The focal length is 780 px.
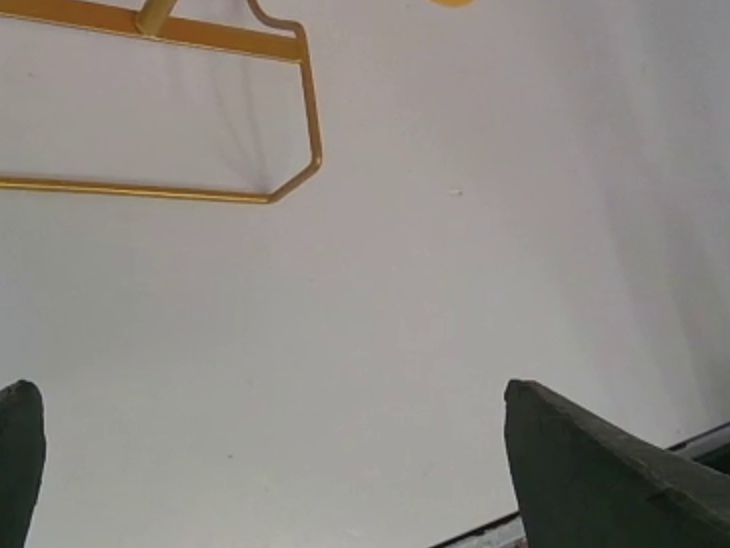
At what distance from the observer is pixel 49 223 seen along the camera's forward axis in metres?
0.317

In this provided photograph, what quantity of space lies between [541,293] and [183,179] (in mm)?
226

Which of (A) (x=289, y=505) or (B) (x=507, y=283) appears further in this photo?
(B) (x=507, y=283)

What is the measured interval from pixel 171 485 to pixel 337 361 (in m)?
0.102

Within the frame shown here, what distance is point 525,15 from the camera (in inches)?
20.67

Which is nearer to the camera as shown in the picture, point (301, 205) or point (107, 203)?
point (107, 203)

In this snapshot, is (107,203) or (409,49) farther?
(409,49)

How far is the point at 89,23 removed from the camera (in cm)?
30.0

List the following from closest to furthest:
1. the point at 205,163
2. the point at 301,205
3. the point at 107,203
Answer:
the point at 107,203, the point at 205,163, the point at 301,205

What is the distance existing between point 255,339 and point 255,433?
4.3 cm

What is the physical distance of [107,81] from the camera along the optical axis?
0.348m

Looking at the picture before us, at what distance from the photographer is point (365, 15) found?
1.464ft

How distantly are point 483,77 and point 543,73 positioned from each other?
2.16 inches

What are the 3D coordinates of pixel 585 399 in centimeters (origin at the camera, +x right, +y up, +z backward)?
(12.8, -7.4, -46.9)

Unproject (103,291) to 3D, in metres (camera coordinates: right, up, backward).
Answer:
(-0.112, -0.007, -0.323)

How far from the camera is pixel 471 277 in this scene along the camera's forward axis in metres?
0.443

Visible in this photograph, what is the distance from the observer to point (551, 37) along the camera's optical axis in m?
0.535

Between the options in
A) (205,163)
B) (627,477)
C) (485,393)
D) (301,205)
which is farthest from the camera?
(485,393)

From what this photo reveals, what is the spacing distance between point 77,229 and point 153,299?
0.044 m

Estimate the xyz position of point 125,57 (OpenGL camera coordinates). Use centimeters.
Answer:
(-11.2, 10.1, -35.6)

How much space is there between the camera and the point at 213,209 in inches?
14.27

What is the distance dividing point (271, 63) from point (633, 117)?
283mm

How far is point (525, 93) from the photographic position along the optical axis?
0.506 m
